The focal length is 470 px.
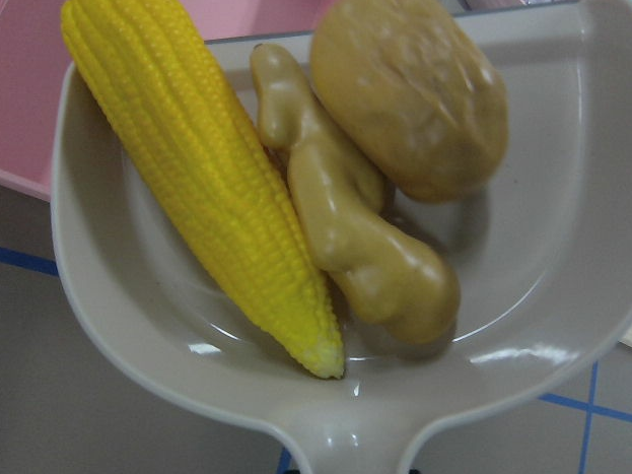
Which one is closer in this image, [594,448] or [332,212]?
[332,212]

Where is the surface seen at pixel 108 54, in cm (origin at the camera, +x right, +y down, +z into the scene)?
(-7.7, -6.8, 17.5)

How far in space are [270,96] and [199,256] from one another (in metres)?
0.066

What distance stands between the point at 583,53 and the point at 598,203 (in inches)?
2.54

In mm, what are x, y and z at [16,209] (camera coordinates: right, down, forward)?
(-210, -19, 331)

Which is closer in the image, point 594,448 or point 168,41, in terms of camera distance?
point 168,41

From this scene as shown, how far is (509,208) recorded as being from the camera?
20.2cm

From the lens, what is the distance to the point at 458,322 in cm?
19.5

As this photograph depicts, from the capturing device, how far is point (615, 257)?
17.6 cm

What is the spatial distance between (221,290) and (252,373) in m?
0.039

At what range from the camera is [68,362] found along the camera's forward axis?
337 mm

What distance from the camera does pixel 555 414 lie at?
56.2 cm

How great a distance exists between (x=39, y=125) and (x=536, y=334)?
344 mm

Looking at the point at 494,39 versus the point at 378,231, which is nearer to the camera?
the point at 378,231

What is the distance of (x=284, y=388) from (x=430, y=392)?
5.3 centimetres

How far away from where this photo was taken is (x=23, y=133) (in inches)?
13.15

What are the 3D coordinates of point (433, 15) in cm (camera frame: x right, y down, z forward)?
(3.9, -7.3, 15.7)

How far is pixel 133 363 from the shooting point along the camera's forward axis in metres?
0.161

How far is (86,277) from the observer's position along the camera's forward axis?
17.6 cm

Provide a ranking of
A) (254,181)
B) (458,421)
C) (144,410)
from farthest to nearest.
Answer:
(144,410)
(254,181)
(458,421)

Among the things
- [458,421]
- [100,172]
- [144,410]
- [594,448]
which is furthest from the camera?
[594,448]

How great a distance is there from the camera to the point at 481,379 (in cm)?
16.8

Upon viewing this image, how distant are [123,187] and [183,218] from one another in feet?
0.141
